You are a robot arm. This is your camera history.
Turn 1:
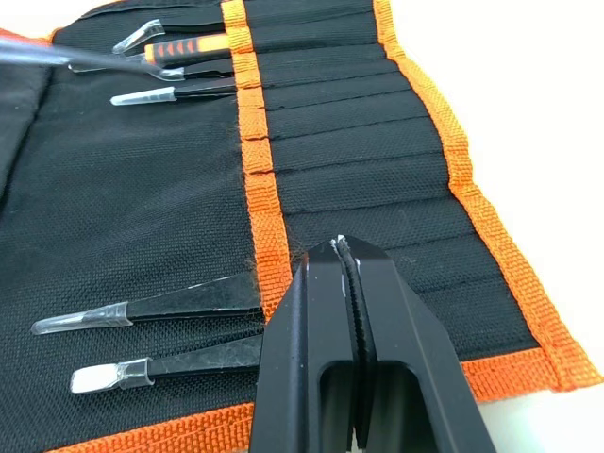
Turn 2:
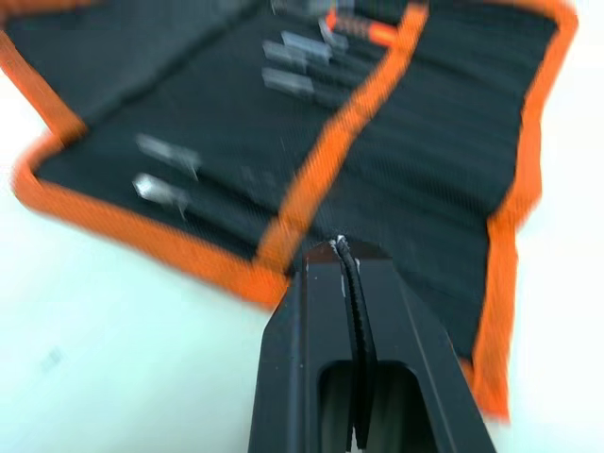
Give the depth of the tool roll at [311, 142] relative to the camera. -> approximately 14.2 centimetres
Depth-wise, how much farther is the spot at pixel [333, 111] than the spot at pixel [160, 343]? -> approximately 5.4 centimetres
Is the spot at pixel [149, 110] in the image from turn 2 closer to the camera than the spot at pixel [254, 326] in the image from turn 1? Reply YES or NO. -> NO
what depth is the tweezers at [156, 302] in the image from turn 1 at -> approximately 10.0 centimetres
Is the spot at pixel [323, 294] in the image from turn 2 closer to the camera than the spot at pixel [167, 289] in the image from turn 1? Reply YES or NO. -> YES
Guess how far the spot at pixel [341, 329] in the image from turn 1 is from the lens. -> approximately 6.1 centimetres
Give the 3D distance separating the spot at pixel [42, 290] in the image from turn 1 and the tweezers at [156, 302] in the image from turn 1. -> approximately 3.4 centimetres
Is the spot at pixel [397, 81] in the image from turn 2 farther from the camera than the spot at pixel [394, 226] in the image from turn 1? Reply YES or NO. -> YES
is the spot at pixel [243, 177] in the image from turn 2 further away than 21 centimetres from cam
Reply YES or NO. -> NO
